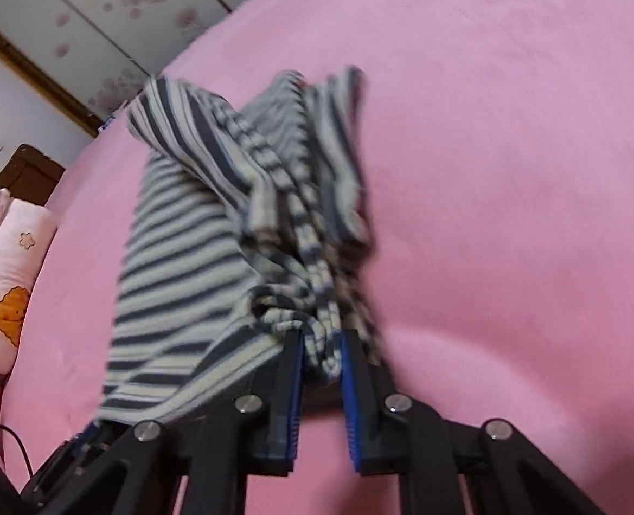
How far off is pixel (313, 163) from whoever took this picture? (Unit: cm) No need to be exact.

20

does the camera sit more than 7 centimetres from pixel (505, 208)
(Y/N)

Y.

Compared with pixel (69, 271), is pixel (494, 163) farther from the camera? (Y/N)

N.

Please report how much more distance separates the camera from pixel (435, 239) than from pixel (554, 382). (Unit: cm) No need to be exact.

6

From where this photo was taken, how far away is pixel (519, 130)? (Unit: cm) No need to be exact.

16

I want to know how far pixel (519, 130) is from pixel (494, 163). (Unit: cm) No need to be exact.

3

